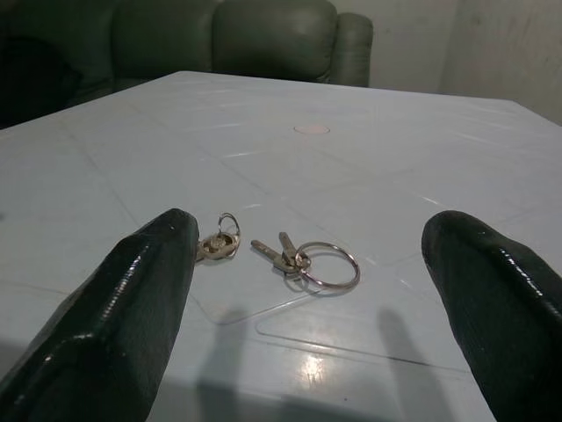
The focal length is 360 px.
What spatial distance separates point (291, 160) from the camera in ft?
1.285

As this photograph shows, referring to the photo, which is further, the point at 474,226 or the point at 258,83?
the point at 258,83

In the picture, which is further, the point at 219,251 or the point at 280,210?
the point at 280,210

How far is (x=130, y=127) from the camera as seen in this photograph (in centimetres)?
48.2

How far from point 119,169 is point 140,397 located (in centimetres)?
33.1

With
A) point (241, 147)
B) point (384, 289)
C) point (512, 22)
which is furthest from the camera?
point (512, 22)

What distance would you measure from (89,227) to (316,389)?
204 mm

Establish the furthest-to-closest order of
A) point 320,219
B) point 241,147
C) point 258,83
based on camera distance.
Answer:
1. point 258,83
2. point 241,147
3. point 320,219

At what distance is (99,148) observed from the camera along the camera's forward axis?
40.9 centimetres

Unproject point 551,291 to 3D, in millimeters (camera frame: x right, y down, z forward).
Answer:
(48, 15, 62)

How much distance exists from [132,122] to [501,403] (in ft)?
1.711

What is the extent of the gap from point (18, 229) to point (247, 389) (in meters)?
0.215

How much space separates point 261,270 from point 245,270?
0.033 feet

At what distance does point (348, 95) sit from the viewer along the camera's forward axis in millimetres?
765

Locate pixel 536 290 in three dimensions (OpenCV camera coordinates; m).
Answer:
(0.046, 0.015, 0.062)

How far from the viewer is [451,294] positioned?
87 millimetres

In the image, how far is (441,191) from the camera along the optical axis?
335 millimetres

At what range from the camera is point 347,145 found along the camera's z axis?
44.1 centimetres

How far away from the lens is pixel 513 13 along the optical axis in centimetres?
98.4

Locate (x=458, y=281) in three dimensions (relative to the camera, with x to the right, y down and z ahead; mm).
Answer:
(42, 18, 83)

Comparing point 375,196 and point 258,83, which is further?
point 258,83

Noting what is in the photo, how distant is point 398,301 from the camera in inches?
8.07
